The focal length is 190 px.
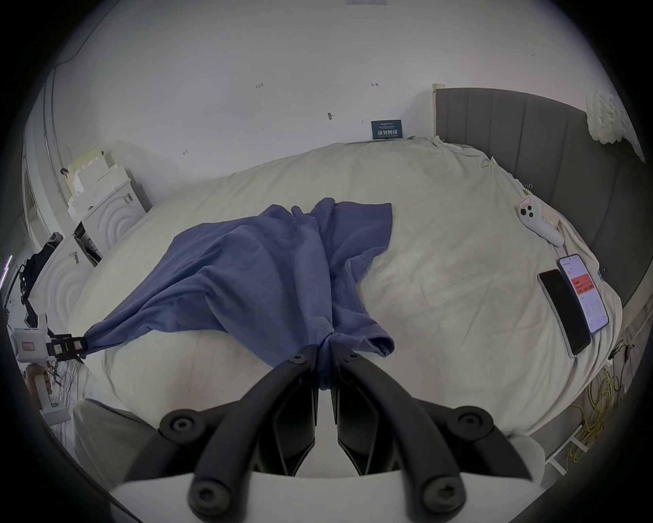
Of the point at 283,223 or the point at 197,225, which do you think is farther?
the point at 197,225

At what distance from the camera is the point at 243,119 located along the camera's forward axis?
0.854 m

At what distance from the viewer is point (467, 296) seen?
8.28 inches

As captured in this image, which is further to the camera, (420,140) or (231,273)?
(420,140)

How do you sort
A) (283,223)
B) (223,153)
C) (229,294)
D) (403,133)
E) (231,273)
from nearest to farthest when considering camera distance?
(229,294)
(231,273)
(283,223)
(403,133)
(223,153)

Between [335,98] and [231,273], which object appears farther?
[335,98]

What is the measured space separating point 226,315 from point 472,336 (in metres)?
0.311

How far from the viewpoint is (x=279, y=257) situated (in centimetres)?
29.9

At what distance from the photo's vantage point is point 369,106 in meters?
0.818

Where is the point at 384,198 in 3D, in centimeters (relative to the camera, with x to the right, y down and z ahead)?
(12.7, -13.9, 39.8)

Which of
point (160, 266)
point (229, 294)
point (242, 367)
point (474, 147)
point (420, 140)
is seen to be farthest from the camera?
point (420, 140)

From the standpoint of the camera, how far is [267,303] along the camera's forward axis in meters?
0.238

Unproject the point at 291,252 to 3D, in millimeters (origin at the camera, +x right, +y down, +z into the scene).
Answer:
(-57, -15, 306)

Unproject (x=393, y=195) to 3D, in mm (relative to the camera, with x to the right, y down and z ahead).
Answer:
(148, -148, 401)

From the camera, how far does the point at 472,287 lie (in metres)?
0.216

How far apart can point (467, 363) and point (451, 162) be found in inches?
23.37

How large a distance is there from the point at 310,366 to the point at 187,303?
280 mm

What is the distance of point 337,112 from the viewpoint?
0.856m

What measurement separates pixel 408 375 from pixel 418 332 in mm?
51

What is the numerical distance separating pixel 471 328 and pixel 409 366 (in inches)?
3.59

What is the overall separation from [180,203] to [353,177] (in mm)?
913

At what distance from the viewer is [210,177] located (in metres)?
1.095

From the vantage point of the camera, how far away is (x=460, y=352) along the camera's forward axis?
0.167 m
